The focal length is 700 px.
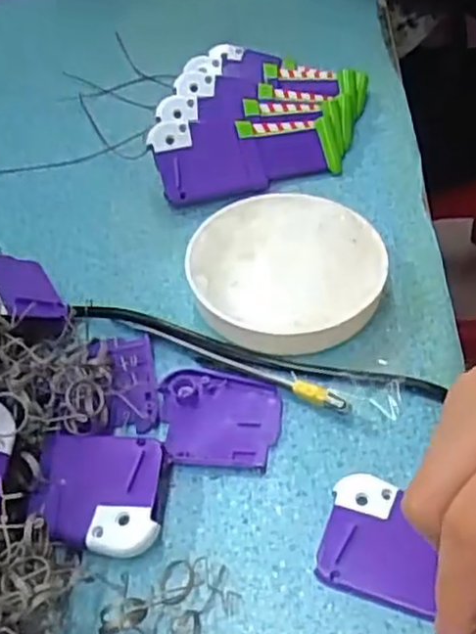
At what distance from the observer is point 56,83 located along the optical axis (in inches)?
21.64

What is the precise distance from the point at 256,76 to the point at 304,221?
5.89 inches

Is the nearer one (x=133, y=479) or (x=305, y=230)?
(x=133, y=479)

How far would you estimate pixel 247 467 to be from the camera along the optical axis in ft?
1.071

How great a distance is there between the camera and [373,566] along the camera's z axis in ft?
0.956

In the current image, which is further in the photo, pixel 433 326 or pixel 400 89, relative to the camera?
pixel 400 89

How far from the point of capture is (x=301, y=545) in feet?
1.002

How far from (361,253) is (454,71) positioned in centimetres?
48.4

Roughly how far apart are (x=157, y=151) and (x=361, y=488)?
0.814ft

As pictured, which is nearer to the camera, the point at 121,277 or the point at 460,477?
the point at 460,477

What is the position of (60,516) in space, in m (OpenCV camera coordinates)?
(-0.075, 0.085, 0.302)

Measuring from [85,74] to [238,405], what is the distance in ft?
1.091

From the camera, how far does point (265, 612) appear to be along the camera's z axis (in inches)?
11.32

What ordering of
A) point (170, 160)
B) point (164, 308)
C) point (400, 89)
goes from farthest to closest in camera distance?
point (400, 89), point (170, 160), point (164, 308)

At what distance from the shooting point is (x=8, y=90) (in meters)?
0.569

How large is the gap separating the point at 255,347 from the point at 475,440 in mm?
179

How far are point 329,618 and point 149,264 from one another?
22.6 cm

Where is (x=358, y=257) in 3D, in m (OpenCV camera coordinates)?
(0.066, -0.032, 0.381)

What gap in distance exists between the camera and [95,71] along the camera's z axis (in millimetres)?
562

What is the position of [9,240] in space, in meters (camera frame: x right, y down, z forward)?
(-0.137, -0.046, 0.436)

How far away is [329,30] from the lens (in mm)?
728

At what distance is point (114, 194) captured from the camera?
463 mm

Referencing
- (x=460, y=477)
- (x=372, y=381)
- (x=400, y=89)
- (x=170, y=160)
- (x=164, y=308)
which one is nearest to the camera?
(x=460, y=477)
